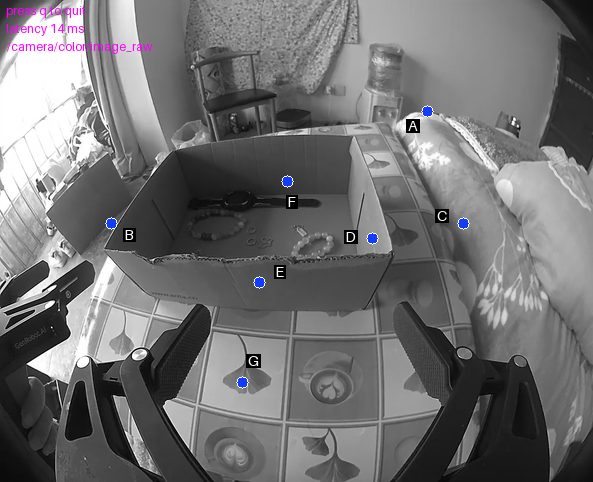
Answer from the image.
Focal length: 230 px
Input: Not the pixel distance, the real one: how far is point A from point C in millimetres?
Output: approx. 1855 mm
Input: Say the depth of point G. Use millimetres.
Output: approx. 210 mm
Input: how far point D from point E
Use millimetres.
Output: approx. 122 mm
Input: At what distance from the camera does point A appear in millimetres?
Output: approx. 1555 mm
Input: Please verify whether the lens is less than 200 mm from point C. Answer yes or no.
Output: no
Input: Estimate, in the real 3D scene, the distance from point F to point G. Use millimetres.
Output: approx. 303 mm
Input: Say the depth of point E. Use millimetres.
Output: approx. 210 mm
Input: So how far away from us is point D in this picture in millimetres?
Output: approx. 233 mm
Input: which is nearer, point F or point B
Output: point F
